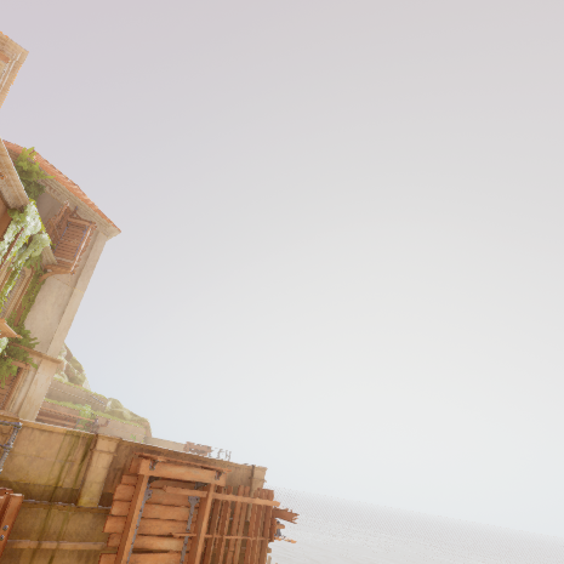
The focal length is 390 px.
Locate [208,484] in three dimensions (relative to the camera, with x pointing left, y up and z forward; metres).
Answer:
(1.98, -5.35, 10.36)

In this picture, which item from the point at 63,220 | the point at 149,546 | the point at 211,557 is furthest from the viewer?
the point at 63,220

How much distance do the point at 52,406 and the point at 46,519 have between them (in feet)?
63.9

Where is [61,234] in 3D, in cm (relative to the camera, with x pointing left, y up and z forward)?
(1197, 258, 2052)

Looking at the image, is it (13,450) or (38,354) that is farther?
(38,354)

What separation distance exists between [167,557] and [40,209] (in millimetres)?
17667

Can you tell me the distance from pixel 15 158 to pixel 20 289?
6517 millimetres

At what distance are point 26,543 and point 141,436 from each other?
25.6 metres

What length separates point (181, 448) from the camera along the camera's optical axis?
3714 centimetres

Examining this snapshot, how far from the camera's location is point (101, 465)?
29.8 ft

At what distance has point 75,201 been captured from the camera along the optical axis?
21.3 m

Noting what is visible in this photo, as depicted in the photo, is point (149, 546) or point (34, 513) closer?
point (34, 513)

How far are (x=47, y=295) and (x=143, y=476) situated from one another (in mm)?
14388

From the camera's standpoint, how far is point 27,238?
53.0ft

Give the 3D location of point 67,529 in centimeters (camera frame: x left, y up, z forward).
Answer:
(463, -531, 834)

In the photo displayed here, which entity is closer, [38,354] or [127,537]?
[127,537]

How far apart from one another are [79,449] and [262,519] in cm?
617

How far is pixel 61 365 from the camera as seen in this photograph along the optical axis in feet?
116

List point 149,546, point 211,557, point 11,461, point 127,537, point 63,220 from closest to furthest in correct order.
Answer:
point 11,461 < point 127,537 < point 149,546 < point 211,557 < point 63,220

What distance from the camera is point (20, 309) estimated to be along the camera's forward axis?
18457mm

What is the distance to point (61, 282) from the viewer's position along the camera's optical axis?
2067 cm

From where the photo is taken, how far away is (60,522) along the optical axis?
27.1 ft

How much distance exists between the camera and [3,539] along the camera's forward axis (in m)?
6.11
